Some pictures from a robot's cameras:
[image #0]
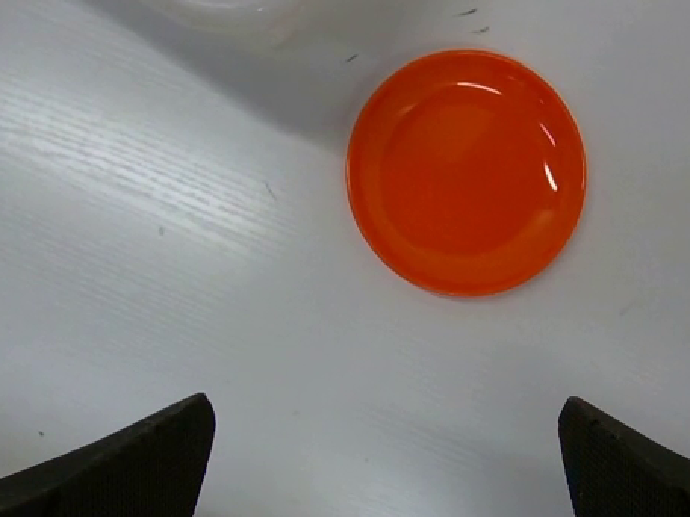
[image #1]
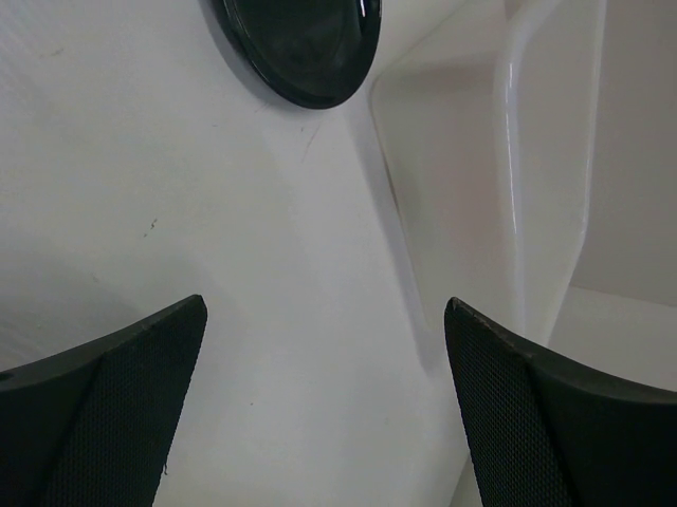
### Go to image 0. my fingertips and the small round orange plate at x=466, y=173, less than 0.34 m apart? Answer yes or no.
yes

